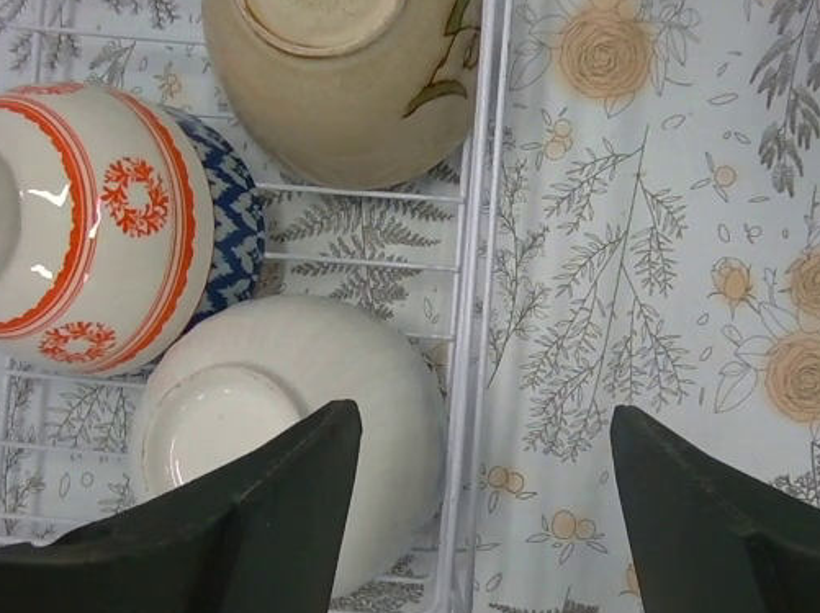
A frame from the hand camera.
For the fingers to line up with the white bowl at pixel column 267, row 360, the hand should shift 2.7 inches left.
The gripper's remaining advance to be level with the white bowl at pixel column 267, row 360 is 1.7 inches.
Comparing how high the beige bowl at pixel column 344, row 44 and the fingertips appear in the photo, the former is higher.
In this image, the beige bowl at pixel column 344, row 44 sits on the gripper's left.
